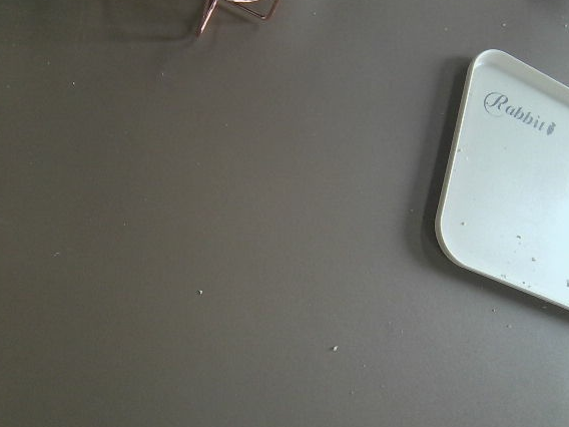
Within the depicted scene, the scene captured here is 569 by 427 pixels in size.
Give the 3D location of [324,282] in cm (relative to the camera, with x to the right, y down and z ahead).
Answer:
(3.1, 5.4, 36.7)

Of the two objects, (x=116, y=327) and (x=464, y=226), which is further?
(x=464, y=226)

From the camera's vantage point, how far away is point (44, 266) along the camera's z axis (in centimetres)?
30.5

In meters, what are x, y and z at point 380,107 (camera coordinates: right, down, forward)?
(0.085, -0.094, 0.414)

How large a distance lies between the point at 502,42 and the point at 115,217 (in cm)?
41.3

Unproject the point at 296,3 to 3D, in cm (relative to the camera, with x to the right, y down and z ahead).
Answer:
(1.0, -18.3, 40.6)

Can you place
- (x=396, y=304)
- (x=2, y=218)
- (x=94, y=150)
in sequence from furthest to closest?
(x=396, y=304)
(x=94, y=150)
(x=2, y=218)

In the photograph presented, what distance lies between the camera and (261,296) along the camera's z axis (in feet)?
1.144

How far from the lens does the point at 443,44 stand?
45.1 cm

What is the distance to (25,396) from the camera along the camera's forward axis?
0.945 ft

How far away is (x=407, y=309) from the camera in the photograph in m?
0.386

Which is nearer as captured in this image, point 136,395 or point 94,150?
point 136,395

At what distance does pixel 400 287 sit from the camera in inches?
15.27

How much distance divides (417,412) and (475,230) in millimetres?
165

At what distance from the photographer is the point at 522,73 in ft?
1.541

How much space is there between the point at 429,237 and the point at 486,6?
25.7 centimetres

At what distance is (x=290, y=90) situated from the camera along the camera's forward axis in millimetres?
389

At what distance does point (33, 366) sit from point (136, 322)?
6.7cm

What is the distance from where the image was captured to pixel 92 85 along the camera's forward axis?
337 mm

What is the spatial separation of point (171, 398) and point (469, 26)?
17.08 inches

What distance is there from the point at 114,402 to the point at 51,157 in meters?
0.170

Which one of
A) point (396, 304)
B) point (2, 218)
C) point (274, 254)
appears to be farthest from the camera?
point (396, 304)

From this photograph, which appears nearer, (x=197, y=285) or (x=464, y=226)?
(x=197, y=285)
